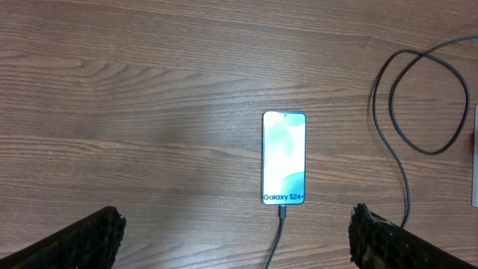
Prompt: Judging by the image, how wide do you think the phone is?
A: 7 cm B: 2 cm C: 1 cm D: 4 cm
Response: A: 7 cm

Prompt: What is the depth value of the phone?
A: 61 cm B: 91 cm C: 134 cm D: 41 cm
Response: D: 41 cm

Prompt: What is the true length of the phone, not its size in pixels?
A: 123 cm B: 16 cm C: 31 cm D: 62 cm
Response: B: 16 cm

